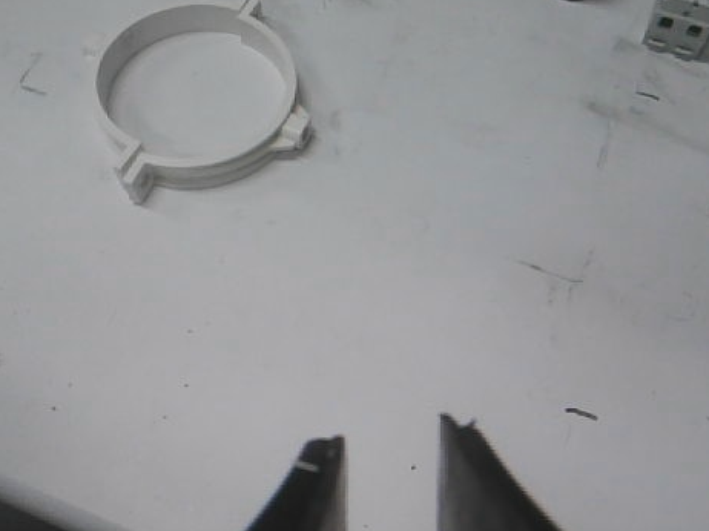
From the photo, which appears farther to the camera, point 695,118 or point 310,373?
point 695,118

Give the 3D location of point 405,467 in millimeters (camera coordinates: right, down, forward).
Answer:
(24, 95, 355)

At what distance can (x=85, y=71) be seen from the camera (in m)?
0.47

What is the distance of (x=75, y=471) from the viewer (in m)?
0.35

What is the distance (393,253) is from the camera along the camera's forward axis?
0.41 m

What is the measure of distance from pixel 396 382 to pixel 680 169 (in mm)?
216

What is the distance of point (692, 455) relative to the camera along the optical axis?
14.09 inches

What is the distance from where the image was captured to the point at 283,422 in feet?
1.20

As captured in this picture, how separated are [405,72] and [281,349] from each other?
20.1 cm

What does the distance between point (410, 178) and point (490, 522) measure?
0.36m

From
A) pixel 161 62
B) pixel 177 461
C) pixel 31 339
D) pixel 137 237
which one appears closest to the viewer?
pixel 177 461

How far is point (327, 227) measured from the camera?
0.42 meters

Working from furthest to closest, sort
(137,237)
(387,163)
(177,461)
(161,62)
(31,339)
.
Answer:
(161,62) > (387,163) > (137,237) > (31,339) > (177,461)

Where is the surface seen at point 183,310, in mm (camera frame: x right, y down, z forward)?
(-88, 24, 395)

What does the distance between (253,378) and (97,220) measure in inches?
5.10

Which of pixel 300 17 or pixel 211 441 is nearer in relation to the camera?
pixel 211 441

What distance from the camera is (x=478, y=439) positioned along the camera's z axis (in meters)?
0.11

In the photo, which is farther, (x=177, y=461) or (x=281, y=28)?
(x=281, y=28)

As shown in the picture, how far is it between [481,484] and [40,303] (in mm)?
351

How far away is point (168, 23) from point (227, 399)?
9.85 inches

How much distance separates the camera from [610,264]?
40.9 centimetres

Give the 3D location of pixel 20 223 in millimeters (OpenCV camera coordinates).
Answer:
(-180, -23, 420)

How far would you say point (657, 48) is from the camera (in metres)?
0.48
